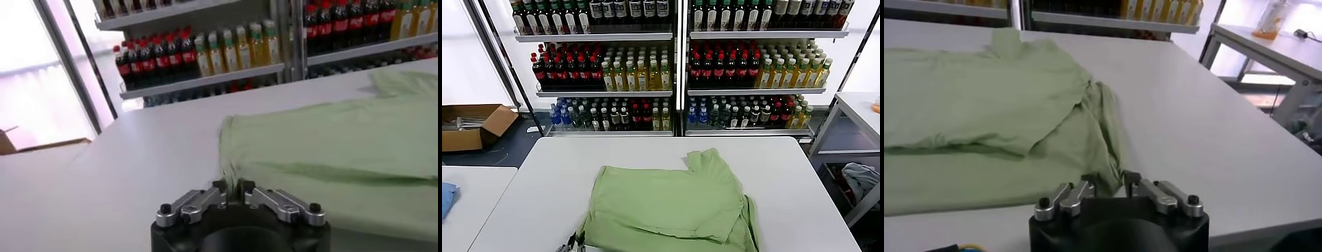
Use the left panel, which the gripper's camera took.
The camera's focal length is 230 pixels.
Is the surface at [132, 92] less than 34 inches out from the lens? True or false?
False
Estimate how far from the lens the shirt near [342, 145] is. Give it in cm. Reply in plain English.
In this image, the depth of the shirt near [342, 145] is roughly 38.5 centimetres.
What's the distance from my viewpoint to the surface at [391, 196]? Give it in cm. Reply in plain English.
The estimated depth of the surface at [391, 196] from the camera is 28.4 centimetres.
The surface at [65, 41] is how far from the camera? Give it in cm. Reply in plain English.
The estimated depth of the surface at [65, 41] from the camera is 175.8 centimetres.
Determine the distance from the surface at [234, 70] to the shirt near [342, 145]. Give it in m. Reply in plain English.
Going straight from the surface at [234, 70] to the shirt near [342, 145] covers 0.874 metres.
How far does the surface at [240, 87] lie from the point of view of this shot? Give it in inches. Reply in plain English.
From where the picture was taken, the surface at [240, 87] is about 52.0 inches away.
